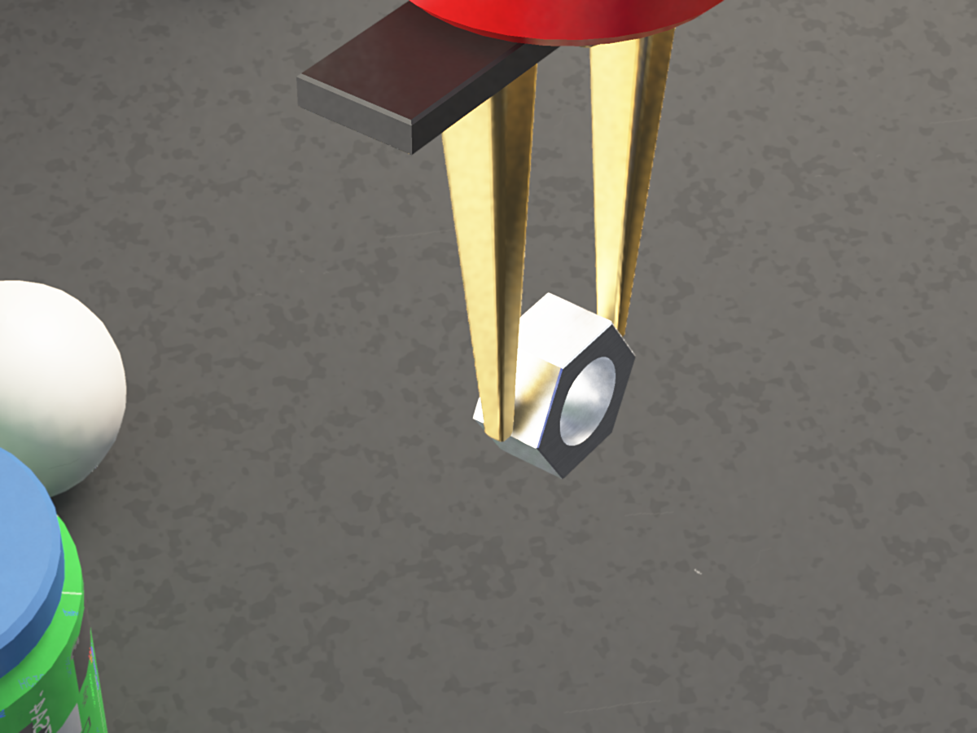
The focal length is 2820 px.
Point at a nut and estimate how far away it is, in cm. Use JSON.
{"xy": [565, 385], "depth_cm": 47.7}
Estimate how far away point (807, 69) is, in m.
0.989
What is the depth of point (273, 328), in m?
0.907
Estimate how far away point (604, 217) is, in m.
0.482
